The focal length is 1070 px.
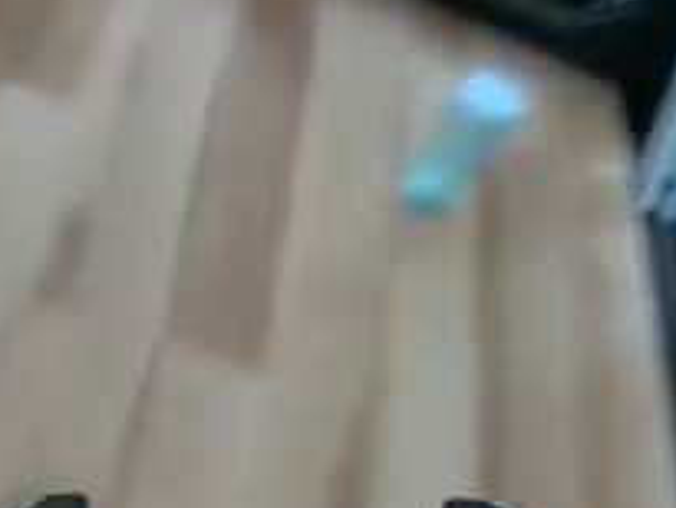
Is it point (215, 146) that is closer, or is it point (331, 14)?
point (215, 146)

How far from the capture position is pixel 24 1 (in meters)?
0.465

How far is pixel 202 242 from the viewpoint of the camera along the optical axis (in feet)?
1.363

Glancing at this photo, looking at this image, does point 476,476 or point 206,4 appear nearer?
point 476,476

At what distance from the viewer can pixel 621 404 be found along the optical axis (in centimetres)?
46.4

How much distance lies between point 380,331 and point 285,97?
133 mm

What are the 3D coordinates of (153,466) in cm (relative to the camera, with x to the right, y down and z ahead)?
(-6.0, 6.9, 33.7)

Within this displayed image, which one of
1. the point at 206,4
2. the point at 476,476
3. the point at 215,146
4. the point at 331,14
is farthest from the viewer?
the point at 331,14

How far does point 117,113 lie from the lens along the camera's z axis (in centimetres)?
44.2

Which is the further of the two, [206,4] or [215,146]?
[206,4]

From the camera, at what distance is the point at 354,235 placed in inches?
18.05

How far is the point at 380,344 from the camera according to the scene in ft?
1.384

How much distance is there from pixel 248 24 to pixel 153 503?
0.899ft

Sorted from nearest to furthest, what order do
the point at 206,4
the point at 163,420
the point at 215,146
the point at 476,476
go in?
the point at 163,420 < the point at 476,476 < the point at 215,146 < the point at 206,4

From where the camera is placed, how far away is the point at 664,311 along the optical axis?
0.524 meters

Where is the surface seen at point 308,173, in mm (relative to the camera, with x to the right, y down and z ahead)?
(-15, -34, 474)

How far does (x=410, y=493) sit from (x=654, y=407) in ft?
0.473

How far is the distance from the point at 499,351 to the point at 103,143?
0.597 feet

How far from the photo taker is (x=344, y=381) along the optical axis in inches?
15.80

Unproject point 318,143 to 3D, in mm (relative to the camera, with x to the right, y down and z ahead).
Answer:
(-11, -48, 489)

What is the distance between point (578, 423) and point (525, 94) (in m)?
0.219

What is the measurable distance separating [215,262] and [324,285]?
0.046 m

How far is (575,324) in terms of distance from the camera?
0.485m
